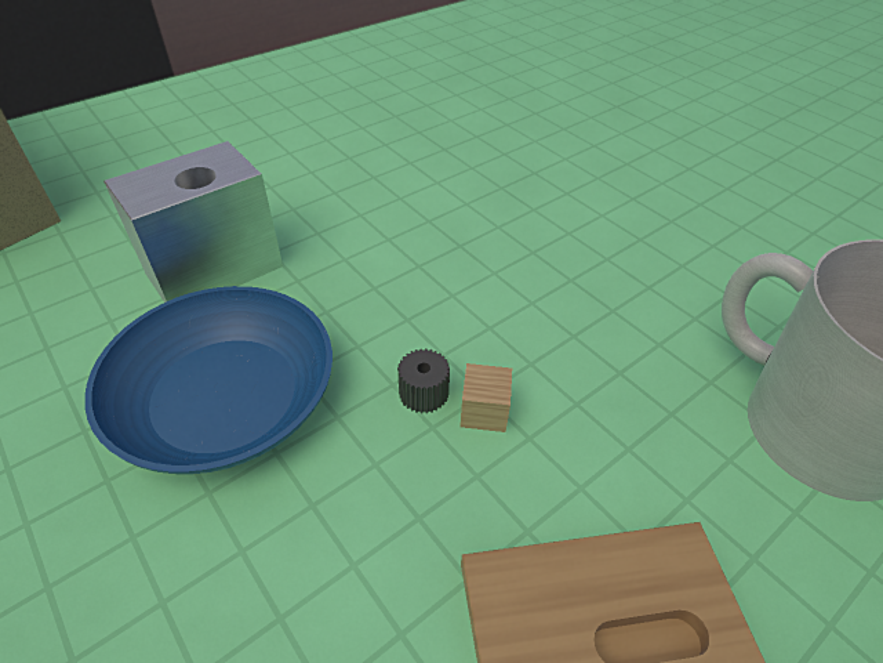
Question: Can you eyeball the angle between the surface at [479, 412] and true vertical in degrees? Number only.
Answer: 0

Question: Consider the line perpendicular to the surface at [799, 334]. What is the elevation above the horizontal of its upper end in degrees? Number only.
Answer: 4

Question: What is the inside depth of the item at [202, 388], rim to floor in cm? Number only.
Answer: 2

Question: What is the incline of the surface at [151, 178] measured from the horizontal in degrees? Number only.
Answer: 0

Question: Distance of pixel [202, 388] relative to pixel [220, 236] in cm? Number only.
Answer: 8

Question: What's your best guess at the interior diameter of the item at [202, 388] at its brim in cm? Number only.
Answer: 10

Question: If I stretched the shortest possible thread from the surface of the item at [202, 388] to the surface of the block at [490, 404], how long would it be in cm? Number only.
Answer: 6

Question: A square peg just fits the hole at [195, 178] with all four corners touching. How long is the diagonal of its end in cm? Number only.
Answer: 2

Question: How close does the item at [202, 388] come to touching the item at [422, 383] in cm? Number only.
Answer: 3

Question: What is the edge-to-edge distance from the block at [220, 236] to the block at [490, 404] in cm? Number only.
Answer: 13

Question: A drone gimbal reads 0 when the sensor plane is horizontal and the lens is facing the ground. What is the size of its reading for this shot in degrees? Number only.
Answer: 43

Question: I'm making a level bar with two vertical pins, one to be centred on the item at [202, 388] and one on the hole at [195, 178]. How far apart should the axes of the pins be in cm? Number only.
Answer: 9

